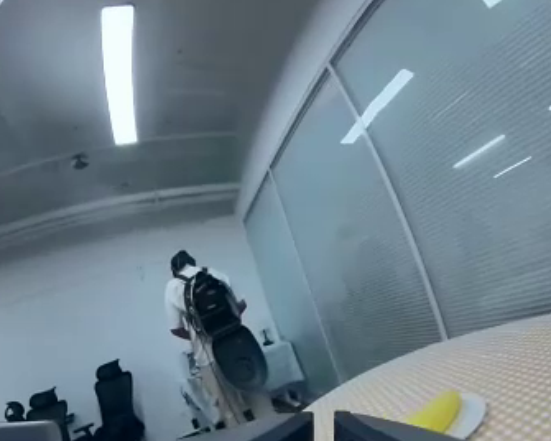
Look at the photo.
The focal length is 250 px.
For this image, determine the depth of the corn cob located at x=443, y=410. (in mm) 252
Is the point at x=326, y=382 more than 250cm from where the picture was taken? no
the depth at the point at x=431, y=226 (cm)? 95.9
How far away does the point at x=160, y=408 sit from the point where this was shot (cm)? 206.1
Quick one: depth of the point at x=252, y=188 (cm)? 278.3
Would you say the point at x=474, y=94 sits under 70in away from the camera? yes
